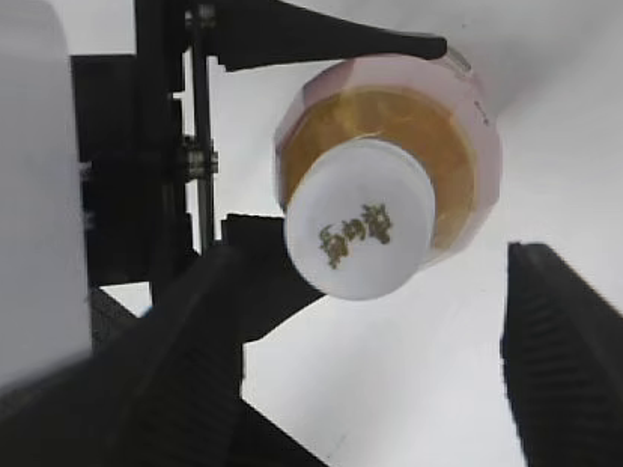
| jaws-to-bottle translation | 0.4 centimetres to the right / 0.3 centimetres up / 5.6 centimetres forward. |
